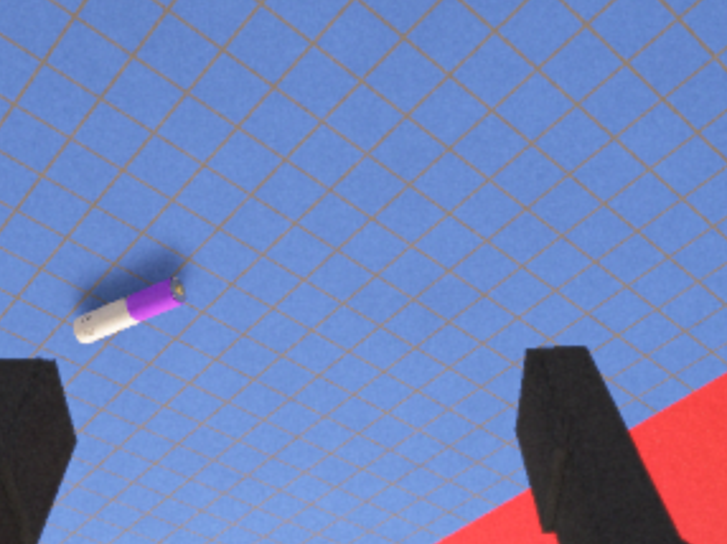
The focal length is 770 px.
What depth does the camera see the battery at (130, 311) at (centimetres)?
28.2 centimetres
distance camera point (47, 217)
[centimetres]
26.5 centimetres
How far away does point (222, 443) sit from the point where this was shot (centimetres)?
35.3 centimetres
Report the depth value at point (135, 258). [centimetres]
27.8 centimetres
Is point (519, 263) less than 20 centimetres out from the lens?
no
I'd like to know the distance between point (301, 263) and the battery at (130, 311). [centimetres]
6.4 centimetres
